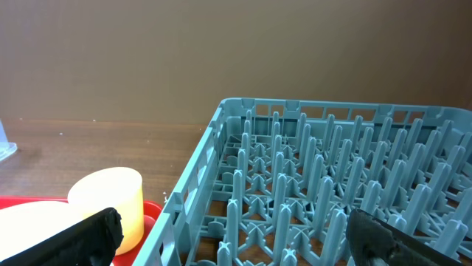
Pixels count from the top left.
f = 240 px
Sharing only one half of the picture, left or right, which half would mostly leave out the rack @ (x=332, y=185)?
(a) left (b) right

(a) left

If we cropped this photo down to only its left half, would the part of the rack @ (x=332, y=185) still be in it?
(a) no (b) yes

(a) no

